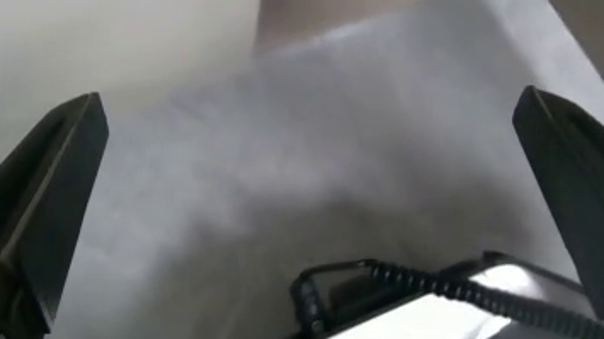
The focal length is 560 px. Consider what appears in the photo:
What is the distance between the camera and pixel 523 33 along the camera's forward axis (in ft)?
2.671

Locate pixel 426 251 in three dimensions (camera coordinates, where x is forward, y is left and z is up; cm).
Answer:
(75.1, -16.2, -10.6)

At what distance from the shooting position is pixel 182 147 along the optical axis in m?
0.720

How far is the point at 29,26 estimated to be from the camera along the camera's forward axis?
0.308 meters

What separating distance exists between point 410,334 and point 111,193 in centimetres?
41.2

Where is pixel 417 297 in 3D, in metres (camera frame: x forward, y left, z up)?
(0.491, -0.098, -0.109)

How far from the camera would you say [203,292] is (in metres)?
0.705

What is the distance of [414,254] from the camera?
0.748 metres

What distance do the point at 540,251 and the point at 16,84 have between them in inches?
26.41

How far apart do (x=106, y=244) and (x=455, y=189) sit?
0.465 metres

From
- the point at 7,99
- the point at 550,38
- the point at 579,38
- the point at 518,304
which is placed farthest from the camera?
the point at 550,38

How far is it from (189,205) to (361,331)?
31.5 centimetres

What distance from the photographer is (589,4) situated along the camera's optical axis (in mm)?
654

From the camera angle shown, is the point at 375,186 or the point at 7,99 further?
the point at 375,186

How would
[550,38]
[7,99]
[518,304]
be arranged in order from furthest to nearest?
1. [550,38]
2. [518,304]
3. [7,99]

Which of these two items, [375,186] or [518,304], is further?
[375,186]

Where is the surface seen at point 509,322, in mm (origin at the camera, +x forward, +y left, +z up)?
(509, -182, -134)

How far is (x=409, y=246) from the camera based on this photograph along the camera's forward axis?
29.46 inches

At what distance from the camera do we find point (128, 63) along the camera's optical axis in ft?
1.440

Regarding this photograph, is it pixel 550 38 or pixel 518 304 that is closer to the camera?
pixel 518 304

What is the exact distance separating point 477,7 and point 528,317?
47.9 cm

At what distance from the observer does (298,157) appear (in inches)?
29.29

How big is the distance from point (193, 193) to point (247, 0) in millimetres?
355
